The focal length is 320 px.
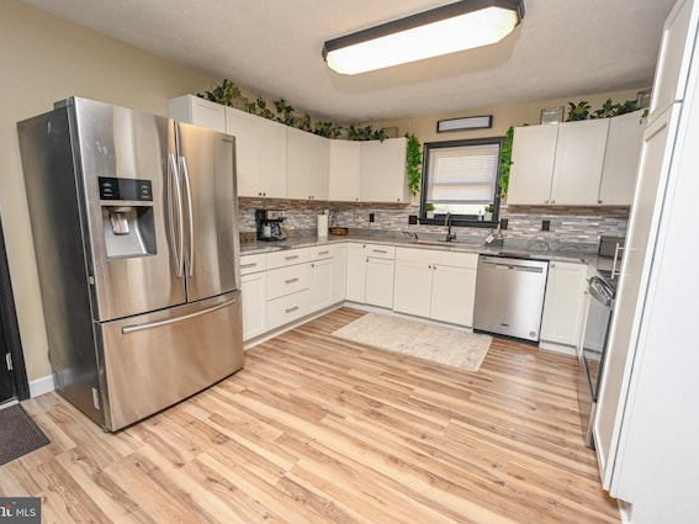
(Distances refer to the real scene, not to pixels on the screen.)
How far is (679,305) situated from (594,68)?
2.40 m

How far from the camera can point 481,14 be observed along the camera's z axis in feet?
5.67

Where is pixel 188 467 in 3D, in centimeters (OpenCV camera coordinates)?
(-82, 105, 164)

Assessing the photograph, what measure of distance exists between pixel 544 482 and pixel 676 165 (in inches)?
59.9

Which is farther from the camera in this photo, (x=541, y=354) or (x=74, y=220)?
(x=541, y=354)

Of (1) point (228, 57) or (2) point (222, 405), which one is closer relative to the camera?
(2) point (222, 405)

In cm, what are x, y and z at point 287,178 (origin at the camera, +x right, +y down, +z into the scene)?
(-69, -94, 362)

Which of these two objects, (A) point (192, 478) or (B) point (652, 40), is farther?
(B) point (652, 40)

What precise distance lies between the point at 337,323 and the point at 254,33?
2.80 meters

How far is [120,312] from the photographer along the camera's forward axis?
1.80 metres

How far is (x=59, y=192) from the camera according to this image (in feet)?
5.83

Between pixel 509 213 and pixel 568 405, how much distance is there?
2.17 meters

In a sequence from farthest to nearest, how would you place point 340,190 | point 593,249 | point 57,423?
point 340,190
point 593,249
point 57,423

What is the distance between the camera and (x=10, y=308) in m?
2.05

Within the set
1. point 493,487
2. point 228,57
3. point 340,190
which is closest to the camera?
point 493,487

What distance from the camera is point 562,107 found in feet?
10.7

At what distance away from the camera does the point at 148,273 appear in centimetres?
188

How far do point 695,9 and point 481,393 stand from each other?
2.24m

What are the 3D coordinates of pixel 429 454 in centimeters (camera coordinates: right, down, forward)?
(44, 106, 177)

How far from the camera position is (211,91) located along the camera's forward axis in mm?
3004

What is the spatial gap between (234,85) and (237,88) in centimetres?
26

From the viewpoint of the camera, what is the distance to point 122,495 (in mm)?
1482

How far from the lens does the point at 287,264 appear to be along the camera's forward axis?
128 inches
